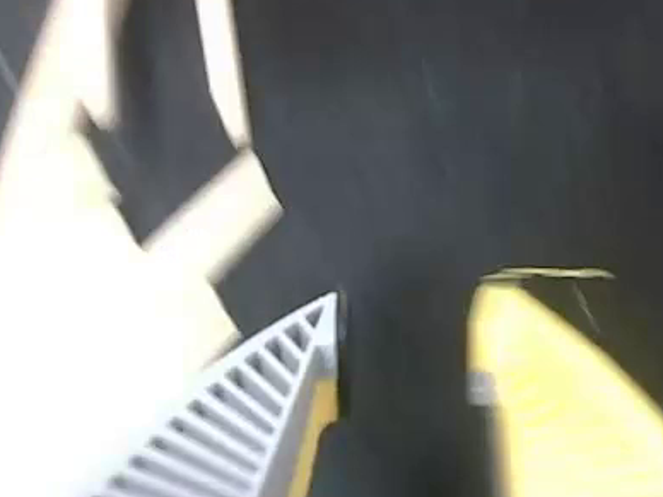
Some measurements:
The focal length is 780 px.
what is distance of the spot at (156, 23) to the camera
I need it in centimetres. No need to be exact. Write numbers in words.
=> seventeen centimetres
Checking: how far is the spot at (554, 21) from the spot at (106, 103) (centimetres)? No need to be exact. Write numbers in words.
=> ten centimetres
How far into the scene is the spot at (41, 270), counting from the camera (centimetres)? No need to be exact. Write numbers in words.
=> sixteen centimetres
